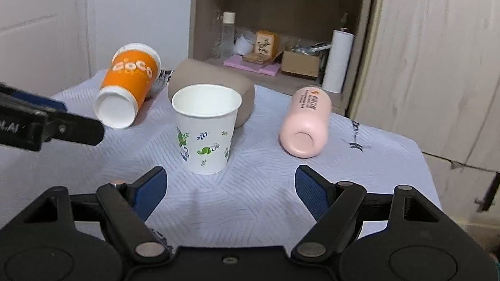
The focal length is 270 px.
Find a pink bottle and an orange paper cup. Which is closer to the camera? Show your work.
Pink bottle: pixel (305, 127), depth ~ 30.7 cm
Orange paper cup: pixel (136, 65), depth ~ 38.0 cm
Compare the depths: 30.7 < 38.0
Closer: pink bottle
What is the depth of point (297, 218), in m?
0.24
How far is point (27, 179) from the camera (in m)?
0.23
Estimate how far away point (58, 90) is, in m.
1.31
